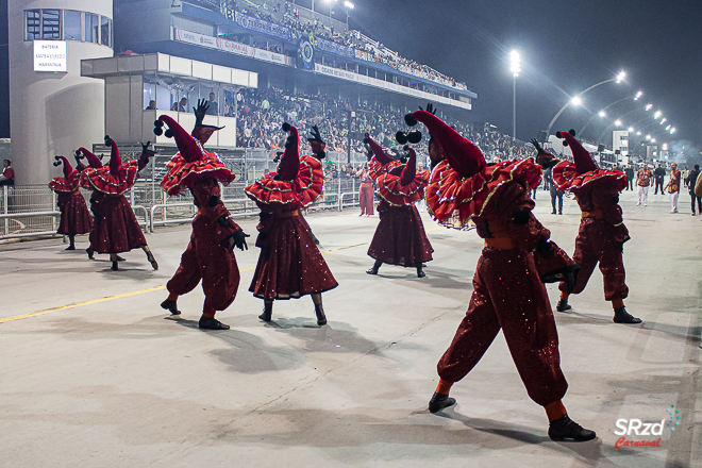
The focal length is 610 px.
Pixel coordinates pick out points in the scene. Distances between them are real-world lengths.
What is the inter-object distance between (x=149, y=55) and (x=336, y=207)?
365 inches

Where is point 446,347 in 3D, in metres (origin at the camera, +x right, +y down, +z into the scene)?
(0.88, 1.05, 5.61)

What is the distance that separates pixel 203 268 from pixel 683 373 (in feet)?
14.5

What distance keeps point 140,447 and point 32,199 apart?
48.5ft

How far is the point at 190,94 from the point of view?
25.6 m

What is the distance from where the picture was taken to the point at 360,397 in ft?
14.3

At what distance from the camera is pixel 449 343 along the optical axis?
5723 mm

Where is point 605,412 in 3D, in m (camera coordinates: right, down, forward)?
(1.69, 1.18, 4.02)

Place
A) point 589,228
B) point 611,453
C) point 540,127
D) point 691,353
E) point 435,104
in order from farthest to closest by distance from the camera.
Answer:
point 540,127 > point 435,104 > point 589,228 > point 691,353 > point 611,453

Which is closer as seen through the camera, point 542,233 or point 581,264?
point 542,233

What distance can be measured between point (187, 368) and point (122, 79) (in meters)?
21.7

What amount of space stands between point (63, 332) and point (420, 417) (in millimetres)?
3986

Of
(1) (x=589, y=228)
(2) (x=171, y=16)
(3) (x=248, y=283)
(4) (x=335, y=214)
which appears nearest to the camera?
(1) (x=589, y=228)

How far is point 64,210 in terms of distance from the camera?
12.7 m

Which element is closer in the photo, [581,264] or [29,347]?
[29,347]

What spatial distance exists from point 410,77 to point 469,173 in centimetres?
5222

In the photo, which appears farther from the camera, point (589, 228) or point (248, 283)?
point (248, 283)

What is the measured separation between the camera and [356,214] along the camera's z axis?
902 inches

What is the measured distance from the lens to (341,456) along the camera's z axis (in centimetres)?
342

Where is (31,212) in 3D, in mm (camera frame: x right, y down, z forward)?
(-7400, -505, 14070)

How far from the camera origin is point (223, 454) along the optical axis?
3.44m

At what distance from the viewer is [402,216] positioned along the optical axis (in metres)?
9.31

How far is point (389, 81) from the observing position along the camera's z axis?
54812mm
